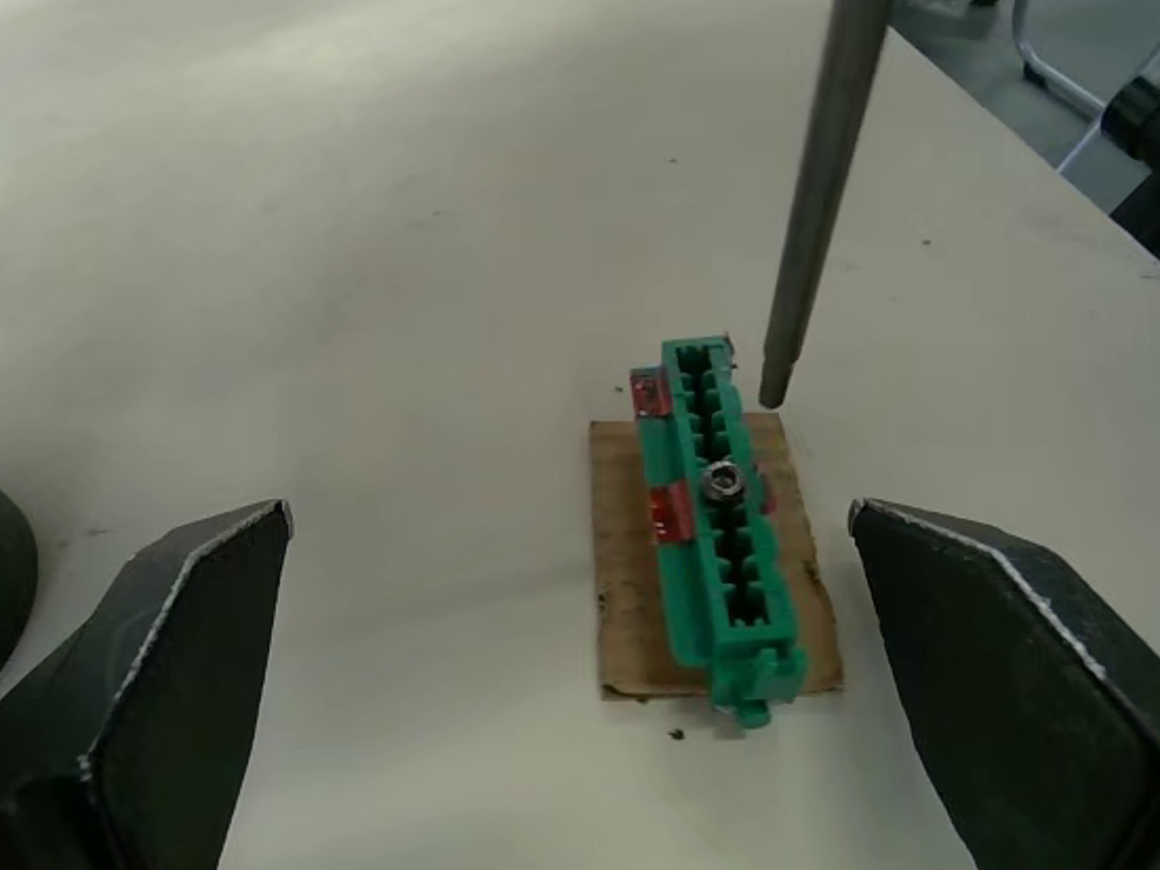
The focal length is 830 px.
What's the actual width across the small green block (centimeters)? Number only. 1.3
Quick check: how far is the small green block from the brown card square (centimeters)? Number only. 1.5
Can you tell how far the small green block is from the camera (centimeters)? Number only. 9.2
